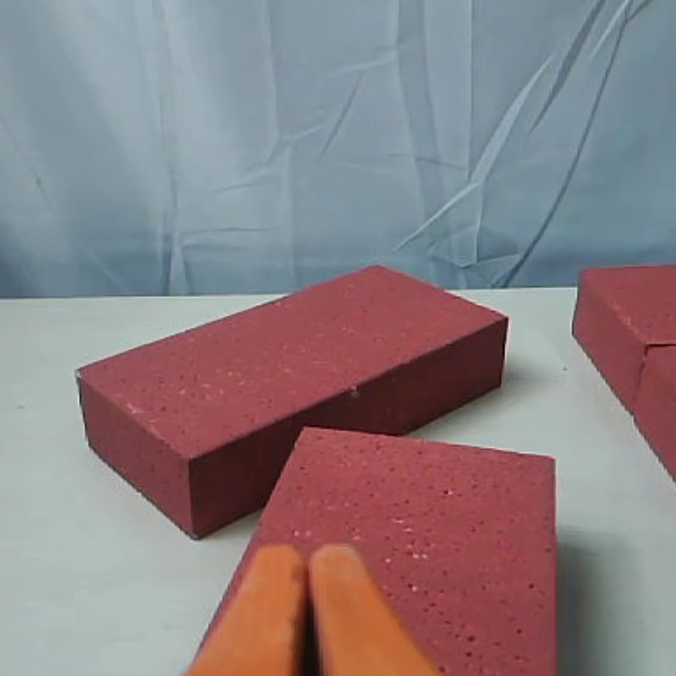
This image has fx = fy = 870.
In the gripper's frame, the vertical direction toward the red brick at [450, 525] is down.
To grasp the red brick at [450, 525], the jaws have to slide right.
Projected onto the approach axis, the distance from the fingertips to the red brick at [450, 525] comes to 22 cm.
